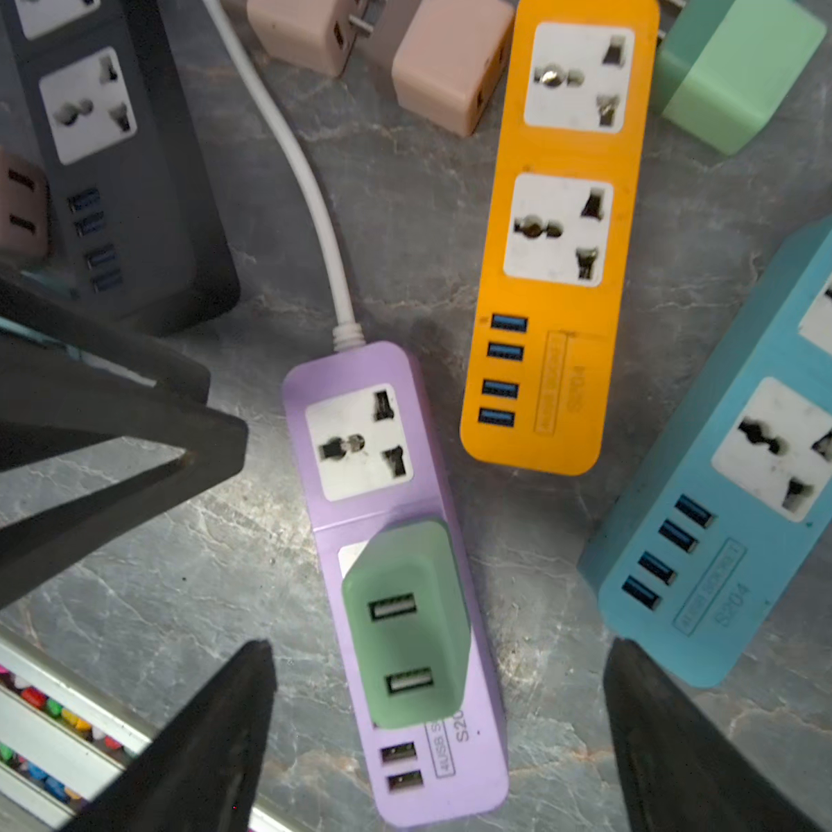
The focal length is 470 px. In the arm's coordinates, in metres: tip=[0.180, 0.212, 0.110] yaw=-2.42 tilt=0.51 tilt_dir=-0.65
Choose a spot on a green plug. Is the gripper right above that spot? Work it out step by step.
Green plug: pixel (405, 602)
Where the gripper would land: (442, 616)
Offset right in the image ≈ -0.010 m
Offset up in the image ≈ 0.002 m
Image right, in the arm's axes = (cos(yaw), sin(yaw)) = (cos(-2.42), sin(-2.42)) = (-0.751, -0.661)
Image up, in the arm's axes = (-sin(yaw), cos(yaw)) = (0.661, -0.751)
Move = offset right × image right + offset up × image up = -0.010 × (-0.751, -0.661) + 0.002 × (0.661, -0.751) = (0.009, 0.005) m
Target = tip + move = (0.180, 0.212) + (0.009, 0.005) = (0.189, 0.217) m
Length of the move = √(0.009² + 0.005²) = 0.010 m
Lined up (within 0.02 m)? 0.010 < 0.02, so yes
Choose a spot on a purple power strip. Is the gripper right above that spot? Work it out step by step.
Purple power strip: pixel (460, 760)
Where the gripper would land: (442, 616)
Offset right in the image ≈ 0.001 m
Offset up in the image ≈ -0.065 m
Image right, in the arm's axes = (cos(yaw), sin(yaw)) = (cos(-2.42), sin(-2.42)) = (-0.751, -0.661)
Image up, in the arm's axes = (-sin(yaw), cos(yaw)) = (0.661, -0.751)
Move = offset right × image right + offset up × image up = 0.001 × (-0.751, -0.661) + (-0.065) × (0.661, -0.751) = (-0.044, 0.048) m
Target = tip + move = (0.180, 0.212) + (-0.044, 0.048) = (0.136, 0.260) m
Length of the move = √((-0.044)² + 0.048²) = 0.065 m
Lined up (within 0.02 m)? 0.065 ≥ 0.02, so no
